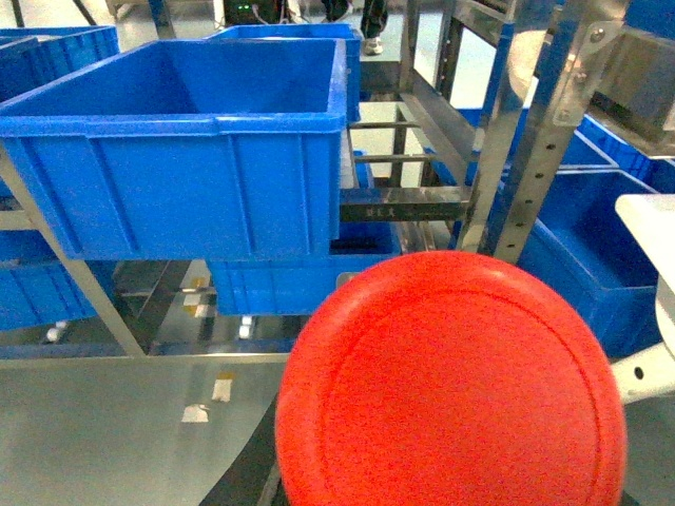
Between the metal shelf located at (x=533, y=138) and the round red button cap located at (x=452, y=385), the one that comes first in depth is the round red button cap.
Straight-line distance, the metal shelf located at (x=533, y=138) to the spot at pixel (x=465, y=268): 61 cm.
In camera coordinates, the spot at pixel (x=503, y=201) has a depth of 70 cm.
